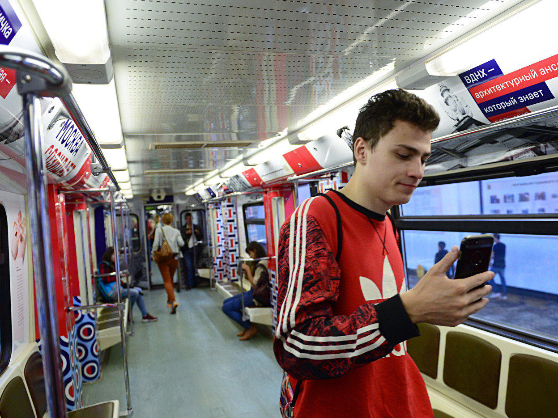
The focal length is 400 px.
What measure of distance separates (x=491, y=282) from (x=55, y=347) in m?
5.72

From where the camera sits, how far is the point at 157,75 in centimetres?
221

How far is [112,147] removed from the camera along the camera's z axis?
3.57 meters

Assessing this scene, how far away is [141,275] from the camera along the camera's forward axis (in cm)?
1244

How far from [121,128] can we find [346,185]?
2790mm

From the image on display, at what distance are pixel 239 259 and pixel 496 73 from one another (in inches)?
192

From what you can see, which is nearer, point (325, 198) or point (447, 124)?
point (325, 198)

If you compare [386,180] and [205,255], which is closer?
[386,180]

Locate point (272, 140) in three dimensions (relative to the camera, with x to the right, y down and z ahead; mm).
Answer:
(-77, -809, 4774)

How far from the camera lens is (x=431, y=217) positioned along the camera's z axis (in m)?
3.45

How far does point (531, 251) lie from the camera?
10770 millimetres

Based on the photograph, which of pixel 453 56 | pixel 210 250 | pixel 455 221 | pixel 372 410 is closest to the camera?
pixel 372 410

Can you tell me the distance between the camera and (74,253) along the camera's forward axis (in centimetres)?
575

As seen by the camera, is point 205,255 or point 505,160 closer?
point 505,160

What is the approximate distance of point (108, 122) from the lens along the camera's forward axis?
2.95 meters

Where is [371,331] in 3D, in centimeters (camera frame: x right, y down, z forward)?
(19, 25, 82)

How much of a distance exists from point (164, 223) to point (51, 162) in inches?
231

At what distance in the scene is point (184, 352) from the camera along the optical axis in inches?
224

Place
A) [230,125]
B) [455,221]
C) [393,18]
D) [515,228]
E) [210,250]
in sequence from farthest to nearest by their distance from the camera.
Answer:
[210,250], [230,125], [455,221], [515,228], [393,18]

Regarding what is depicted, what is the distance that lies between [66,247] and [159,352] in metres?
2.33

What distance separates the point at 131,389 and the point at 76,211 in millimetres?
2868

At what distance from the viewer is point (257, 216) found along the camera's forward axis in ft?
29.1

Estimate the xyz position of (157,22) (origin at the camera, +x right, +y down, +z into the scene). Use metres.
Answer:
(-0.47, -0.73, 1.59)
